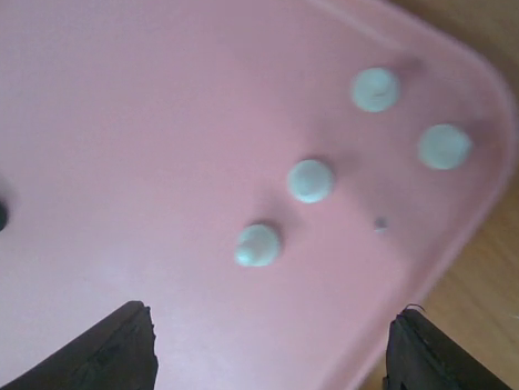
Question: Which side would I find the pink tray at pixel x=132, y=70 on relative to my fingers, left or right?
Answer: left

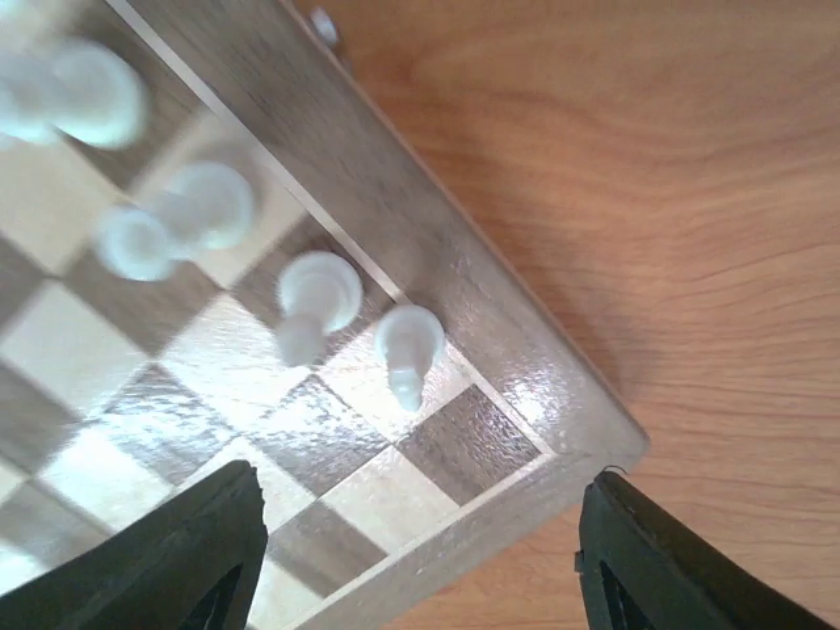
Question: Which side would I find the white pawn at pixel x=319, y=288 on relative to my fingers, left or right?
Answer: left

